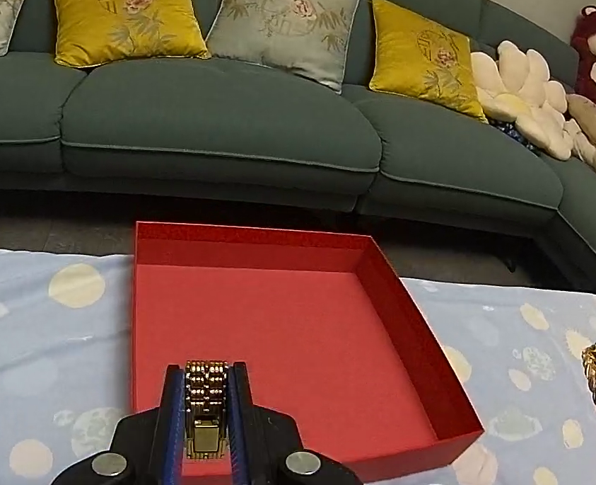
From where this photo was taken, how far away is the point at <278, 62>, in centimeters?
118.3 centimeters
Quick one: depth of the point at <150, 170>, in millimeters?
844 millimeters
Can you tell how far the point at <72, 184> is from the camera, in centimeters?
86.0 centimeters
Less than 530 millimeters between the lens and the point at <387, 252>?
no
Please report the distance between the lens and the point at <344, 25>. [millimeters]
1229 millimeters
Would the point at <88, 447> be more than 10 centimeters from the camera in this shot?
yes
